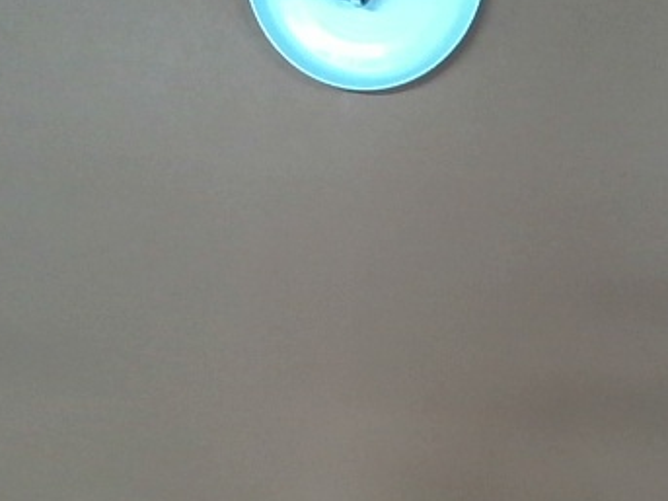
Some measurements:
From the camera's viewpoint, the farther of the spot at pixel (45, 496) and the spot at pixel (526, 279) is the spot at pixel (45, 496).
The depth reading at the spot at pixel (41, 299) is 0.697 m.
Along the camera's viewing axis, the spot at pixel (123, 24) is 0.651 m out.
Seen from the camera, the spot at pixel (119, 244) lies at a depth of 0.678 m.
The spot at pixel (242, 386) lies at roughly 0.676 m from the camera.
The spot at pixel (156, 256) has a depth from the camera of 0.674 m.
